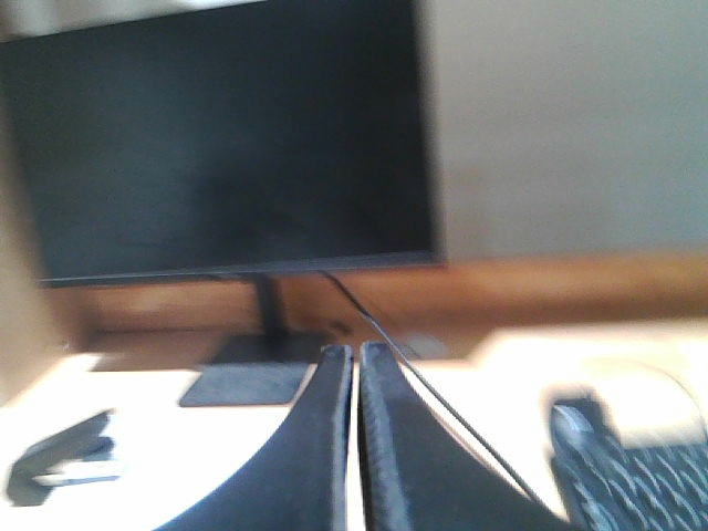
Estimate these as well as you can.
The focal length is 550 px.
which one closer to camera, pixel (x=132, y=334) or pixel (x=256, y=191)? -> pixel (x=256, y=191)
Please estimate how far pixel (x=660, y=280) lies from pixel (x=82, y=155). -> 0.788 meters
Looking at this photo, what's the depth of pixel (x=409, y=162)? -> 0.602 meters
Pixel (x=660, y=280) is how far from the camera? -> 0.779 meters
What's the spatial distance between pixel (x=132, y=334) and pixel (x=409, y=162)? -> 0.607 meters
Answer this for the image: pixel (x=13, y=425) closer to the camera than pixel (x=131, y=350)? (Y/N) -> Y
